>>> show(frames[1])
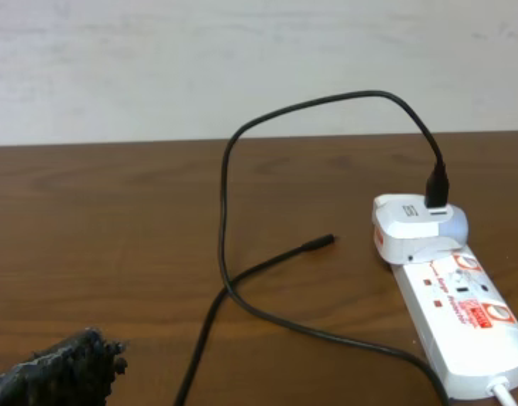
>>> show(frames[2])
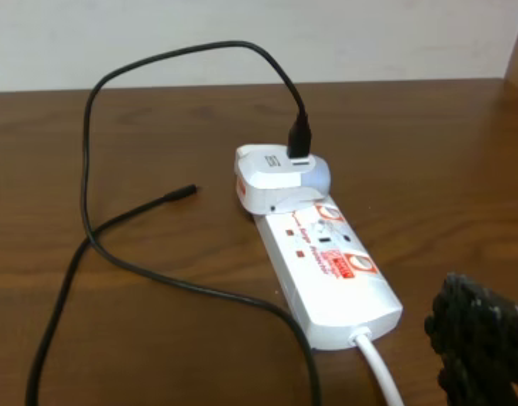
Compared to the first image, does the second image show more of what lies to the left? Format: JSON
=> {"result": "no"}
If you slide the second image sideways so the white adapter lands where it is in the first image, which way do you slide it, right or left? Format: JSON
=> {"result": "right"}
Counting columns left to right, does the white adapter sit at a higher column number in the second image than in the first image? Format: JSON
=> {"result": "no"}
